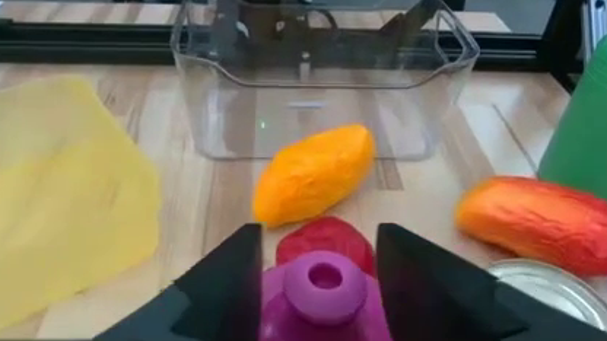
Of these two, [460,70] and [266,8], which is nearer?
[460,70]

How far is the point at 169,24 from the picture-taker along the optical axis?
2.130ft

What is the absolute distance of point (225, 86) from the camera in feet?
1.252

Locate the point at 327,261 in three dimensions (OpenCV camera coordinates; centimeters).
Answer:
(0.6, 2.2, 11.5)

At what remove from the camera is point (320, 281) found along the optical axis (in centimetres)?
11.6

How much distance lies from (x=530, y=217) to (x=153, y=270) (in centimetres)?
26.7

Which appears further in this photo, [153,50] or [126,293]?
[153,50]

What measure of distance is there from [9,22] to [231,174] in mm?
402

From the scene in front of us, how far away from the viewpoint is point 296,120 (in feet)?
1.340

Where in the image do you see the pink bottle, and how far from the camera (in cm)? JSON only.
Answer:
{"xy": [324, 331], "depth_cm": 10.9}

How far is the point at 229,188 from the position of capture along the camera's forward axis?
1.327 ft

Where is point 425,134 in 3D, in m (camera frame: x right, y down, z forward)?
(0.109, -0.032, 0.430)

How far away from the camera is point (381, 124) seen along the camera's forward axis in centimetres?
41.7

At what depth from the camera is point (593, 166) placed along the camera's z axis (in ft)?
1.259

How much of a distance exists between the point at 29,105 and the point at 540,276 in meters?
0.416

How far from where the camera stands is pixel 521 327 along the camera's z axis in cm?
6.2

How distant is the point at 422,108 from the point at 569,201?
133 mm

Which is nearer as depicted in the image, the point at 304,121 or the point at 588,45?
the point at 304,121
